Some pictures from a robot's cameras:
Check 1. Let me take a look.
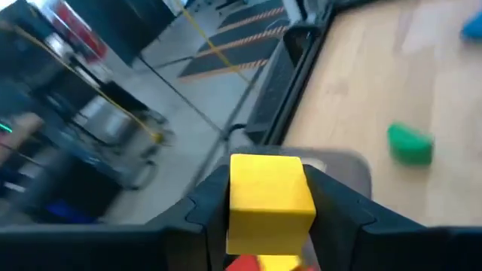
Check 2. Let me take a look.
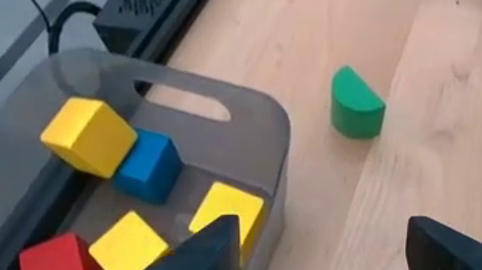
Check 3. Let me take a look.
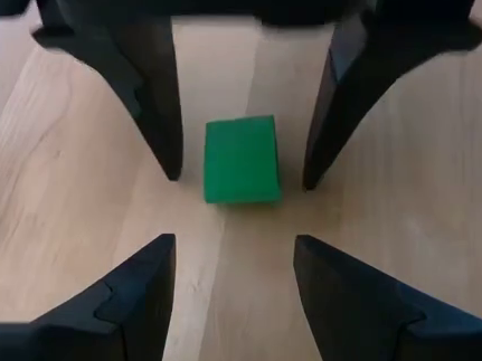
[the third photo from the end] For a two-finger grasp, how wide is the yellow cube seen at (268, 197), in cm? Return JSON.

{"value_cm": 3.0}

